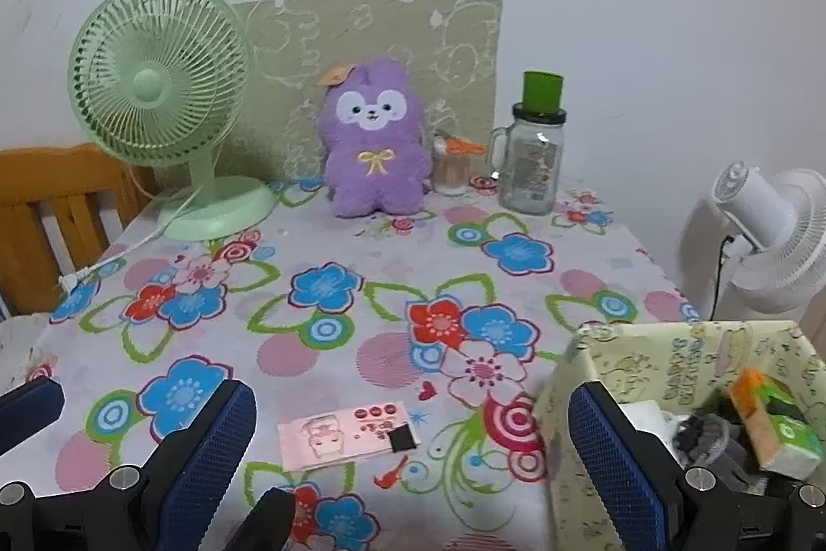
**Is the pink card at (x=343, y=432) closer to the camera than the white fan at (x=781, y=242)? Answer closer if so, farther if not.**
Closer

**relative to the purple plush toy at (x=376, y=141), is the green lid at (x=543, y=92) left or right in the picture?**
Right

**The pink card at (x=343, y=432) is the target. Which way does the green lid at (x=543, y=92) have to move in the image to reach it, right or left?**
Left

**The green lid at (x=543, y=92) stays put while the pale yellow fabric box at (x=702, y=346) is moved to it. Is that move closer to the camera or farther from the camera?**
Farther

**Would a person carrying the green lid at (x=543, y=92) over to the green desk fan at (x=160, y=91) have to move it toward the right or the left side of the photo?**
Left

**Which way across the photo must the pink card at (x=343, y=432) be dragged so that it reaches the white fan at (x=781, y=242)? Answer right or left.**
Right

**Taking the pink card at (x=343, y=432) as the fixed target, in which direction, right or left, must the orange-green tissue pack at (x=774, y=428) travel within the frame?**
Left

